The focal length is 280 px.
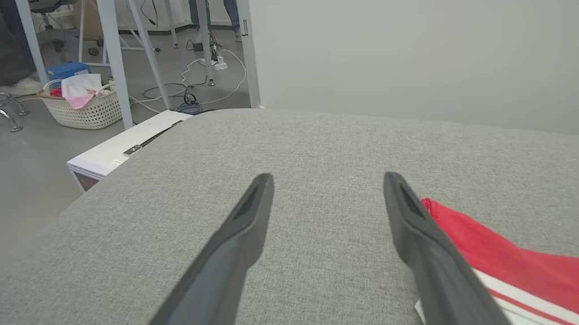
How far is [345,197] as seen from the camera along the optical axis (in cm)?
27.1

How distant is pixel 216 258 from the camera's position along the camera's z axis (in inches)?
2.76

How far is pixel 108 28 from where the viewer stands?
928 millimetres

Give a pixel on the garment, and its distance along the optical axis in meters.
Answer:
[566,286], 0.160 meters

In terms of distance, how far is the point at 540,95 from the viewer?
533mm

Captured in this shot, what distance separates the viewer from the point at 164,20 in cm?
262.9

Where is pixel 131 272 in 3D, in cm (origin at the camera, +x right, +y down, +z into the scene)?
(-12.7, 8.9, 23.1)

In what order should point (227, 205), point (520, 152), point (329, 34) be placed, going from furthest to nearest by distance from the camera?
point (329, 34), point (520, 152), point (227, 205)

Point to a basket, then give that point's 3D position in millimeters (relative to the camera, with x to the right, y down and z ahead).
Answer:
(94,118), at (-813, -188, 1220)

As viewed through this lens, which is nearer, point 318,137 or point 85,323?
point 85,323

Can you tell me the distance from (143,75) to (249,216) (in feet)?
6.952

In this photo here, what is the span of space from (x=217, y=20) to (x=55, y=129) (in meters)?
2.009

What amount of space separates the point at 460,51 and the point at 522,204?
0.424 meters

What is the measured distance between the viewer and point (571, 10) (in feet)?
1.434

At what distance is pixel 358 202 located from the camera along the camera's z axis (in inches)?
10.40

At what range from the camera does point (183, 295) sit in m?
0.062

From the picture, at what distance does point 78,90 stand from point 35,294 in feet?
4.209

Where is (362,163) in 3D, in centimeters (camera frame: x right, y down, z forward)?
(8.5, 0.1, 31.4)

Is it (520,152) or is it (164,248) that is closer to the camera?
(164,248)
